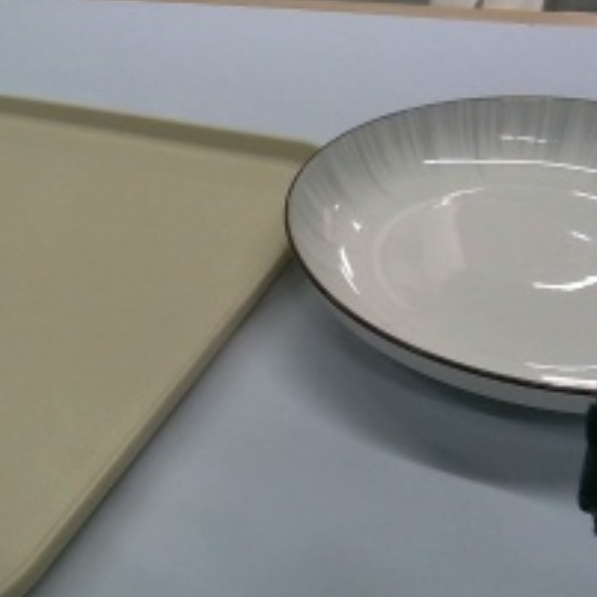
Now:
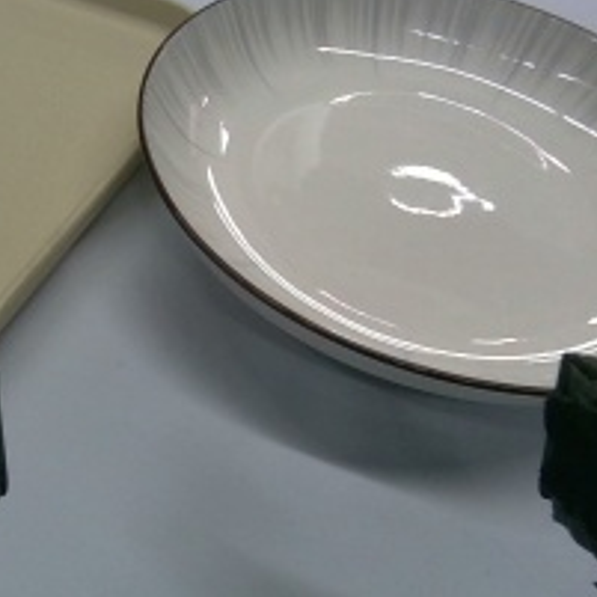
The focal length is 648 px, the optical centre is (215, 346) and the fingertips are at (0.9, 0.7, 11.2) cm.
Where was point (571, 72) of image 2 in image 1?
out of view
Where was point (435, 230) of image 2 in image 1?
[545, 288]
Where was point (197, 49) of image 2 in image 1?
[326, 172]
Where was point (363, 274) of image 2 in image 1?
[481, 327]
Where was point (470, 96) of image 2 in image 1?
[570, 182]
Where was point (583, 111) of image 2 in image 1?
out of view
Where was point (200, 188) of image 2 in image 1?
[336, 274]
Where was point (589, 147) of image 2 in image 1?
out of view
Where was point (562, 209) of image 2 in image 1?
out of view
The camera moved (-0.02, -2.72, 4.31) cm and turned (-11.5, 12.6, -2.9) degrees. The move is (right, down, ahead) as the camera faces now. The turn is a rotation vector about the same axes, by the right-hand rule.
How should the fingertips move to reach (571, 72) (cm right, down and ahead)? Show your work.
In image 1: out of view, so can't triangulate
Depth ≈ 23.1 cm
Right of the camera ≈ 12.8 cm
Down from the camera ≈ -9.9 cm
From the fingertips = (right, down, depth) − fingertips = (12.8, -9.9, 23.1) − (0.9, 0.7, 11.2) = (11.9, -10.6, 11.9) cm
If I closed now, would that point be between the fingertips? no
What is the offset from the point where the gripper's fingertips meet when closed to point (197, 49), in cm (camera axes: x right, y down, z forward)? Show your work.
In image 1: (326, 172)
Lens distortion: small, but there's too little parallax to triangulate reliably
Depth ≈ 20.5 cm
Right of the camera = (x − centre x) × depth / focal length = (197 − 215) × 20.5 / 648 = -0.6 cm
Down from the camera = (y − centre y) × depth / focal length = (49 − 346) × 20.5 / 648 = -9.4 cm
From the fingertips = (right, down, depth) − fingertips = (-0.6, -9.4, 20.5) − (0.9, 0.7, 11.2) = (-1.5, -10.1, 9.3) cm
If I closed now, would that point be between the fingertips? no
